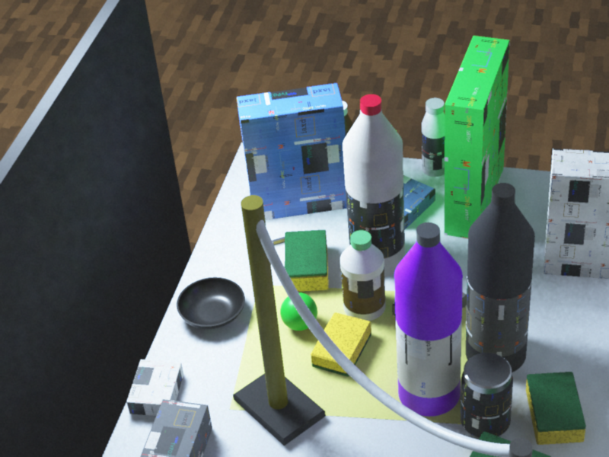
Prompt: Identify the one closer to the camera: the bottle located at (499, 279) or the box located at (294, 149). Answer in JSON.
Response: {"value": "bottle"}

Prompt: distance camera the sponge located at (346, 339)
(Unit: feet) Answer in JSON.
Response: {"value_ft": 5.8}

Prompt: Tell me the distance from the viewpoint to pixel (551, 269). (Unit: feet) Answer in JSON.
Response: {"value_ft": 6.2}

